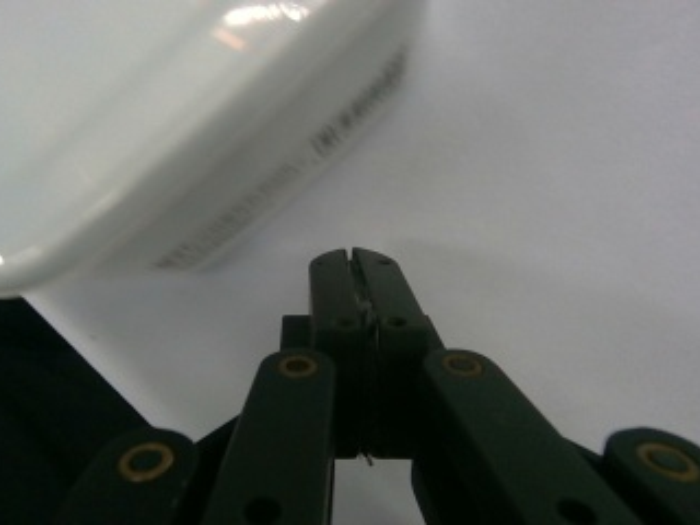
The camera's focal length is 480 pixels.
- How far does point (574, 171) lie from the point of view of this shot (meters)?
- 0.121 meters
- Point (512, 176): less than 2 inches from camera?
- no
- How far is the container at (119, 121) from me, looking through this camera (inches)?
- 5.4 inches
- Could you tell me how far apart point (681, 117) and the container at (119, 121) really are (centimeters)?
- 15.0 centimeters
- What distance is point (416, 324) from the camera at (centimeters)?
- 7.7 centimeters
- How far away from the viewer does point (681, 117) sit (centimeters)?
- 11.9 centimeters
